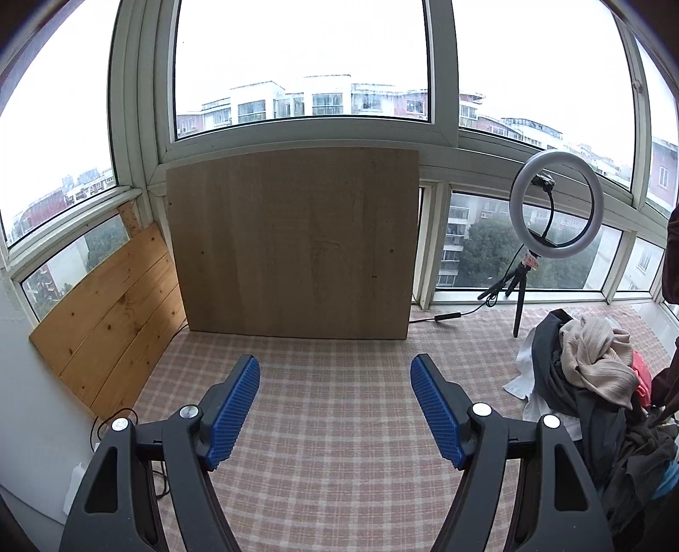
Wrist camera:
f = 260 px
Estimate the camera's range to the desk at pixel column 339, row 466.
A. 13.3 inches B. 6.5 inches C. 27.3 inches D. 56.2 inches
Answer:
A.
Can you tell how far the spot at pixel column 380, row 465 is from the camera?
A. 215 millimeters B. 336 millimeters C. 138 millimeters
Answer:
B.
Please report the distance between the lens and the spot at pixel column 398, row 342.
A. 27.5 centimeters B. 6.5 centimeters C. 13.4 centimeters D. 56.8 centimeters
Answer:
D.
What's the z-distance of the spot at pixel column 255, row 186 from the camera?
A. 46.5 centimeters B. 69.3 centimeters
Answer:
A.
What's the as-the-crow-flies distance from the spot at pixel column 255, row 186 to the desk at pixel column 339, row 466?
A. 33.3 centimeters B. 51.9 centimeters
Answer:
B.
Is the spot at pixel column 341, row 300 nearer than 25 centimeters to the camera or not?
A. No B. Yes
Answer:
A.
